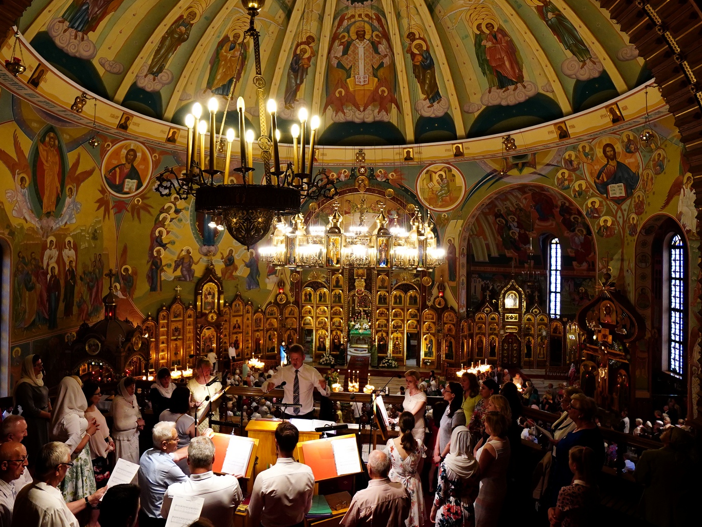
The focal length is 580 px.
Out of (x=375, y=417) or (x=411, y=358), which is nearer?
(x=375, y=417)

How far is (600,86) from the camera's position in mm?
13487

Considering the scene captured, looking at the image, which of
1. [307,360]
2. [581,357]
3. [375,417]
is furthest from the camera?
[307,360]

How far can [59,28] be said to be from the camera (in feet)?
36.3

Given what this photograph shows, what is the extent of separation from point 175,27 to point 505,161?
9.38 m

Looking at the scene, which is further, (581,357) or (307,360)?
(307,360)

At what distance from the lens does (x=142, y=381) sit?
39.0 feet

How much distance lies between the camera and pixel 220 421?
760cm

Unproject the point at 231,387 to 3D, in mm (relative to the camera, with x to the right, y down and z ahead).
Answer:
(-1666, 1708, 8072)

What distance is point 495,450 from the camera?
5.44 meters

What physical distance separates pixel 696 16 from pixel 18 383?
777 cm

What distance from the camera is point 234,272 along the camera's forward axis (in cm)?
1764

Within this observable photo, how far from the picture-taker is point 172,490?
14.0 ft

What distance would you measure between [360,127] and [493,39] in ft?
15.7

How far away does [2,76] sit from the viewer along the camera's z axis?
10080mm

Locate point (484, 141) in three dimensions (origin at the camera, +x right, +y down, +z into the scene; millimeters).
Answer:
(3732, -3433, 16414)

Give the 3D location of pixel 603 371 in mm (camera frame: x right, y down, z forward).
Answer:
(5999, 2566, 14239)

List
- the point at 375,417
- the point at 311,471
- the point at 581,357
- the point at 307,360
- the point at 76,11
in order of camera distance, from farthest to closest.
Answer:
the point at 307,360
the point at 581,357
the point at 76,11
the point at 375,417
the point at 311,471

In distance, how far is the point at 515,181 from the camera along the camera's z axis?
16.6m

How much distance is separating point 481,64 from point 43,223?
11.3 meters

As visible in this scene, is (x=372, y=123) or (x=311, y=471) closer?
(x=311, y=471)

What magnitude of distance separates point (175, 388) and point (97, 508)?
3146mm

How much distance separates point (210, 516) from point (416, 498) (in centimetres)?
294
